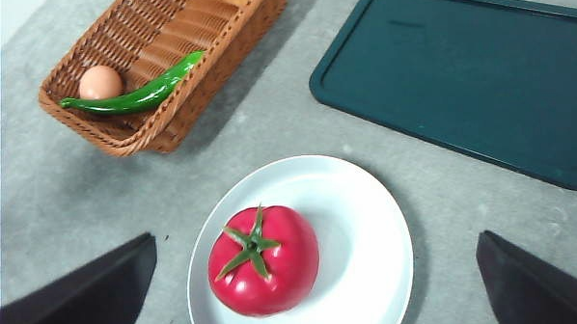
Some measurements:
To bring the fingertips to the tomato seen at <264, 256>, the gripper must move 3.6 centimeters left, 11.1 centimeters down and 14.8 centimeters forward.
To bring the fingertips to the plate seen at <345, 321>, the gripper must move 2.1 centimeters right, 16.6 centimeters down and 14.5 centimeters forward.
Measured at the fingertips, my distance to the green vegetable seen at <152, 94> is 38.3 centimeters.
The left/right displacement of the dark green tray seen at <505, 82> relative to the tool tip is 15.8 centimeters right.
